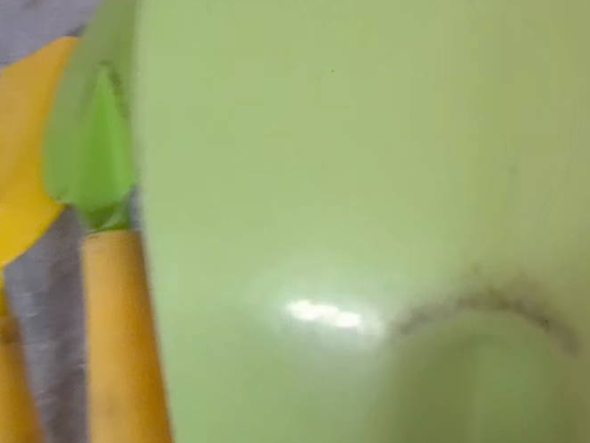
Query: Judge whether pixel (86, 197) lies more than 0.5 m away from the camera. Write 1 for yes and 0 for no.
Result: 0
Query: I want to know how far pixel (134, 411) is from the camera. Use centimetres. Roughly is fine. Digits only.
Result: 19
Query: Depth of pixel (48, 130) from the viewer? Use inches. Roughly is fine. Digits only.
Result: 9
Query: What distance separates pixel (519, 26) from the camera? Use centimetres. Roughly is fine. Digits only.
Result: 5
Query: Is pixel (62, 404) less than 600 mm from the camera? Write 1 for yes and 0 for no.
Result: 1
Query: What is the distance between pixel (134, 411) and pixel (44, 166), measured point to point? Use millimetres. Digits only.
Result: 89
